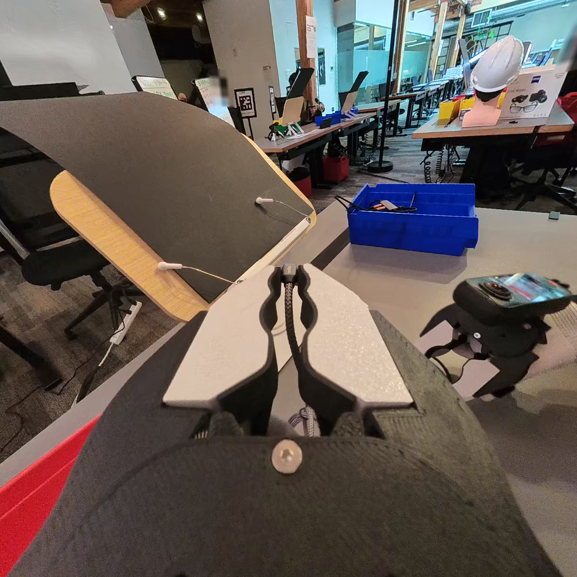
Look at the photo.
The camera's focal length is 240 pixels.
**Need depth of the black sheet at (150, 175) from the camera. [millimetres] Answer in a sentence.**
From the lens, the black sheet at (150, 175) is about 319 millimetres away.

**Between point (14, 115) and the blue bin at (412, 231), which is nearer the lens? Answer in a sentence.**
When the blue bin at (412, 231) and point (14, 115) are compared by distance to the camera, the closer is point (14, 115).

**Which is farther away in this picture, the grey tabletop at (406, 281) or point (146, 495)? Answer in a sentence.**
Of the grey tabletop at (406, 281) and point (146, 495), the one farther from the camera is the grey tabletop at (406, 281).

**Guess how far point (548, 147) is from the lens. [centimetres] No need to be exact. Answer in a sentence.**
In this image, the depth of point (548, 147) is roughly 177 centimetres.

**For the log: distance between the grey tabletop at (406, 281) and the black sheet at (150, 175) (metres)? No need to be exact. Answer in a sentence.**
The Euclidean distance from the grey tabletop at (406, 281) to the black sheet at (150, 175) measures 0.51 metres.

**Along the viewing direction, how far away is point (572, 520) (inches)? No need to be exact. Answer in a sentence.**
The estimated depth of point (572, 520) from the camera is 9 inches.

